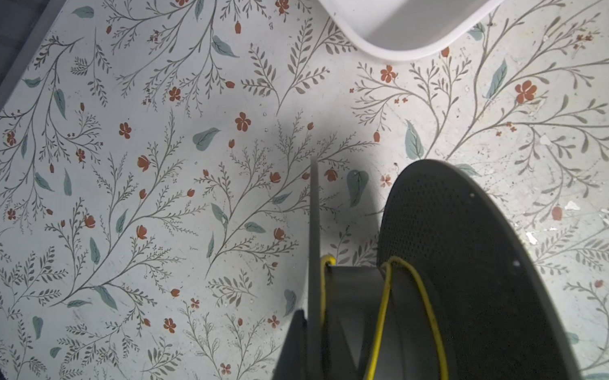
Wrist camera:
depth of point [461, 62]
Measure in cm. 21.1 cm
Which is further into the scene, point [56, 253] or point [324, 4]? Point [56, 253]
Could you estimate how far point [380, 151] is from the camera in cm? 23.9 cm
Give me the range from the camera to point [76, 106]. Measure in cm. 31.8 cm
How far is point [93, 101] from where the picture was taken in cm? 31.1 cm
Say how far point [461, 62] is from point [93, 101]. Measure in cm. 38.0 cm
What's the camera depth reading for point [242, 173] in cm? 27.8 cm
